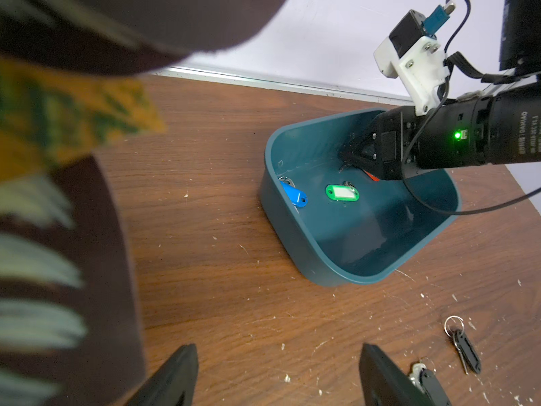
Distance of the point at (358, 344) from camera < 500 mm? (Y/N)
Y
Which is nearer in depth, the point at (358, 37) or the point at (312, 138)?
The point at (312, 138)
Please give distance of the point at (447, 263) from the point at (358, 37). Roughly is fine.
363 mm
